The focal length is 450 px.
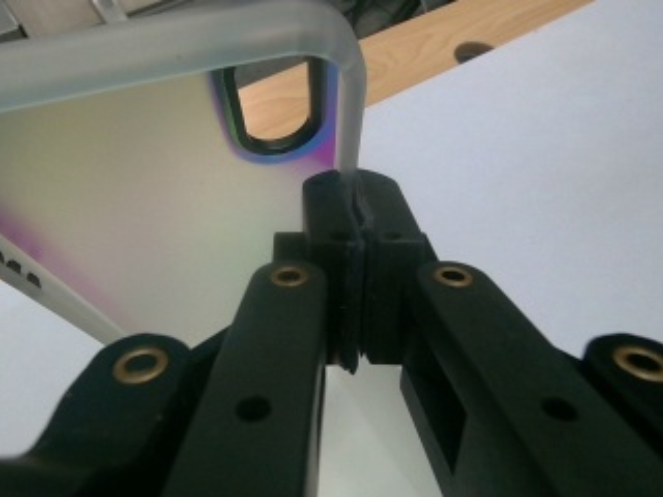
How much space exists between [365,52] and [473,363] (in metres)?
0.438

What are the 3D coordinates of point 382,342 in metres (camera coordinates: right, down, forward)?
(0.010, 0.020, 0.094)

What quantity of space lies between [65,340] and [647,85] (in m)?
0.514

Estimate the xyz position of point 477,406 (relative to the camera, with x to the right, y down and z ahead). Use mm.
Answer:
(19, 21, 60)

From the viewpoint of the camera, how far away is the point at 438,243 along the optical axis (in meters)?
0.317

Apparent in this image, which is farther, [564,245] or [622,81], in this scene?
[622,81]

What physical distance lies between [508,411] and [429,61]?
45.0cm

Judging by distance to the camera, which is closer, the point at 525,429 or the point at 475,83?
the point at 525,429

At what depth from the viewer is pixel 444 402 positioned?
78 millimetres

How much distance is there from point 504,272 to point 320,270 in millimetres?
256

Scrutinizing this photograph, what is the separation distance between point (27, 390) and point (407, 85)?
0.382 metres

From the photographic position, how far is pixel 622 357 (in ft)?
0.215

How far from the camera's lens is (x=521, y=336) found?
0.066 m

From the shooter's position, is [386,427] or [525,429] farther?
[386,427]

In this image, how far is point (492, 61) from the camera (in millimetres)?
420

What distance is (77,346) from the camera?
10.30 inches

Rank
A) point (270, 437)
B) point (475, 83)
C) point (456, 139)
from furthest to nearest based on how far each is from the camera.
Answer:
point (475, 83) → point (456, 139) → point (270, 437)

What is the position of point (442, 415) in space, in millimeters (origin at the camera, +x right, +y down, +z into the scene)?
(19, 28, 77)

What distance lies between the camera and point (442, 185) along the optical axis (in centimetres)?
34.4

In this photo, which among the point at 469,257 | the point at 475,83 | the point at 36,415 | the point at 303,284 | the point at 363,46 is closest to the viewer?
the point at 303,284

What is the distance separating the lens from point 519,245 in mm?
321

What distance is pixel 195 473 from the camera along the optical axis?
0.147 feet
